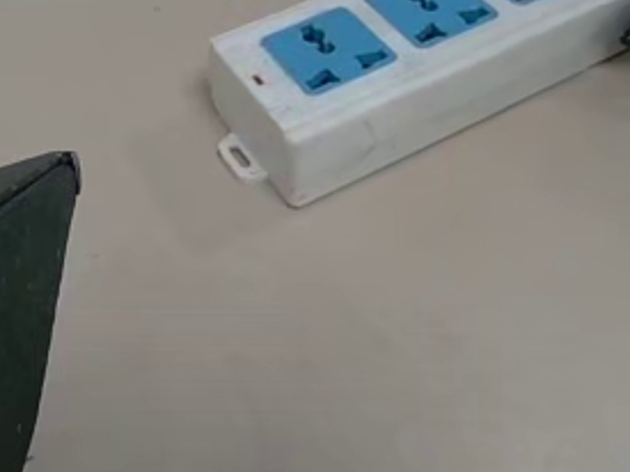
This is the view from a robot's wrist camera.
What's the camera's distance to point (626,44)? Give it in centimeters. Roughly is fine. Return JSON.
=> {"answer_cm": 31}
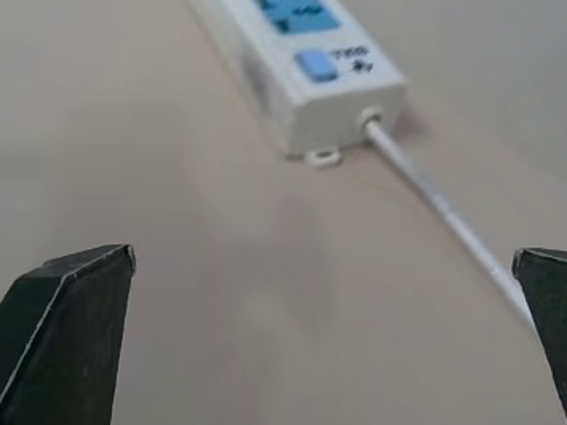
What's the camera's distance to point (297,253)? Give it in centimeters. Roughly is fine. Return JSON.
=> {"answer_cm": 23}
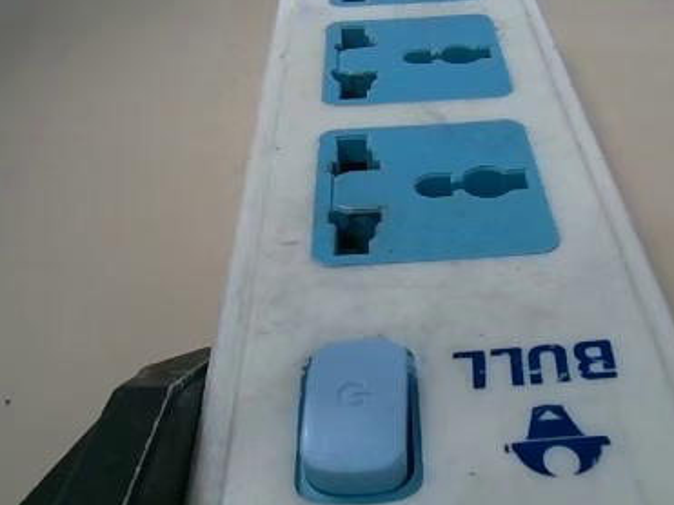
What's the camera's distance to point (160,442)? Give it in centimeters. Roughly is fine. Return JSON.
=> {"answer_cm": 7}
